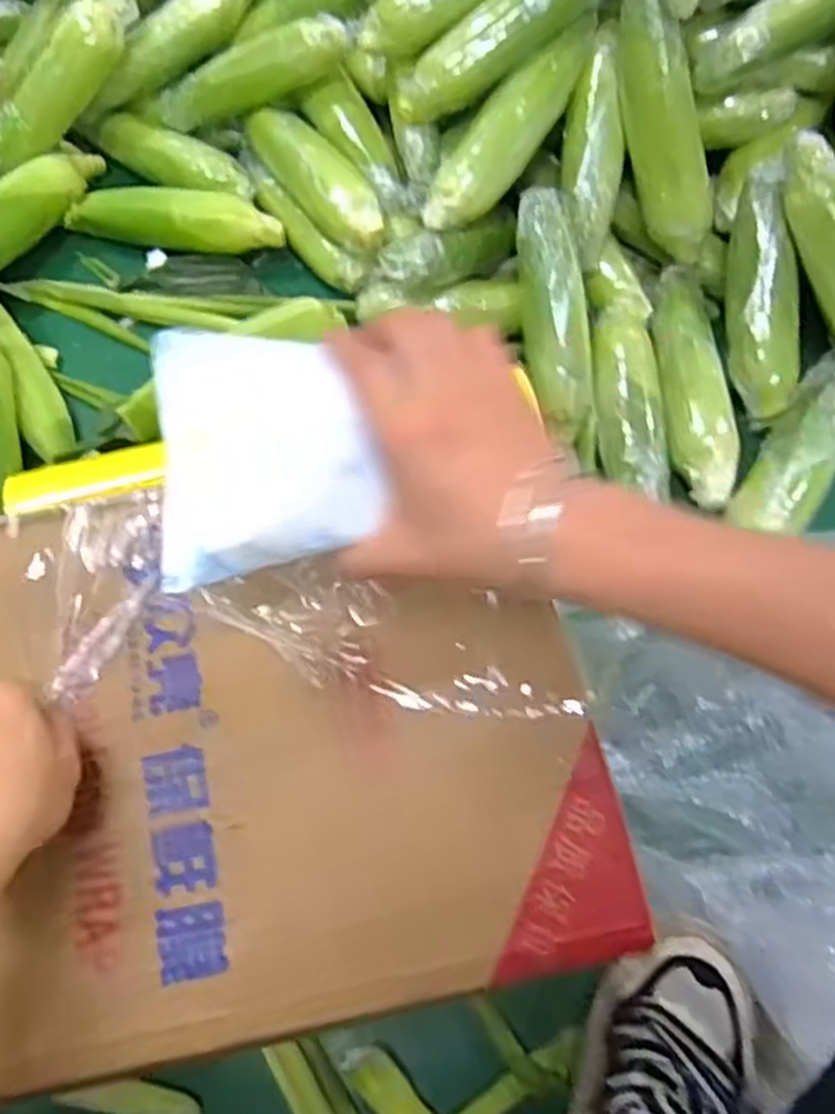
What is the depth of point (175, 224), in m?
0.821
